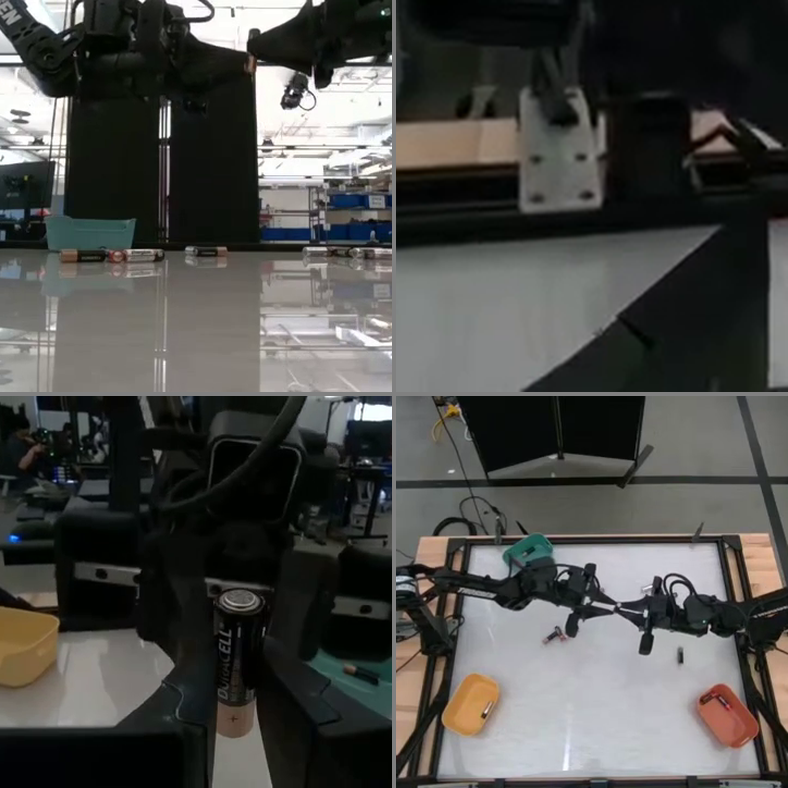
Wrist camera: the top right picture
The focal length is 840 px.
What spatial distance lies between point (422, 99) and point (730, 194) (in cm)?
238.4

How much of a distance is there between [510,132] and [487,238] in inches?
5.69

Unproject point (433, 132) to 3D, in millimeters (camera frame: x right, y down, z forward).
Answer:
(-115, -49, 665)

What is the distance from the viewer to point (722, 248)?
9.3 centimetres

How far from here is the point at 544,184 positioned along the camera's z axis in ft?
1.840

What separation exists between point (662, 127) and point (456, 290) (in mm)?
153

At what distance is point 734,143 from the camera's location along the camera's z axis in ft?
1.987

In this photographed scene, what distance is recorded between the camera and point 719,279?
85 mm

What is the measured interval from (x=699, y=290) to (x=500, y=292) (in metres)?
0.417

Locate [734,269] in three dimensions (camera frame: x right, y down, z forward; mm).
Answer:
(15, 8, 87)

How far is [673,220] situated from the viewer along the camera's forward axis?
0.542m

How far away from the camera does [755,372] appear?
0.091m

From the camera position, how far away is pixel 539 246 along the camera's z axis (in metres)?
0.534

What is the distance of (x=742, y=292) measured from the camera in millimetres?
81

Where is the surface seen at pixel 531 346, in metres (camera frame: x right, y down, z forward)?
(-0.028, 0.076, 0.451)

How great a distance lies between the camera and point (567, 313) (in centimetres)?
47.3
